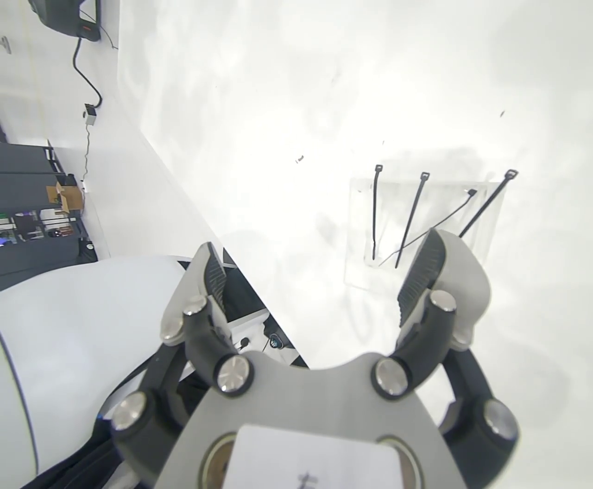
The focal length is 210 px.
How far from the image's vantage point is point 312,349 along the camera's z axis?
28.2 centimetres

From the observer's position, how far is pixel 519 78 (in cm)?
13.0

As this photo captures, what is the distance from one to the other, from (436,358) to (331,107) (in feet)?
0.691

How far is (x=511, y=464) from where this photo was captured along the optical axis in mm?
174

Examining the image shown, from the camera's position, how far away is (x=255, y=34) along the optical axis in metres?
0.229

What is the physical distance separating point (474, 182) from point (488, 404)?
14.3cm

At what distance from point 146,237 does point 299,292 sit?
2772mm

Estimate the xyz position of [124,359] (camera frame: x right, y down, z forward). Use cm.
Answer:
(-25.0, 17.3, 27.3)

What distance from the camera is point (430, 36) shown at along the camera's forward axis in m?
0.150

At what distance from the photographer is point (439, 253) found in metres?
0.087

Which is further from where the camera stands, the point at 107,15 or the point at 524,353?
the point at 107,15

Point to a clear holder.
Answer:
(359, 260)

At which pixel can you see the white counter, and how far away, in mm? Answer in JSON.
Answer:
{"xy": [278, 92], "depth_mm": 229}

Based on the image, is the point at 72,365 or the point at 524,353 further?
the point at 72,365

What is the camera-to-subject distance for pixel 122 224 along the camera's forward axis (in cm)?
263.8

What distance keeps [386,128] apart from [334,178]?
0.211 ft

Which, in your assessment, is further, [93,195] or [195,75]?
[93,195]

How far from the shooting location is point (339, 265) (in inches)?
9.10

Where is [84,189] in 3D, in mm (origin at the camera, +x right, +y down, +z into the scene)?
(-3458, -597, 3110)
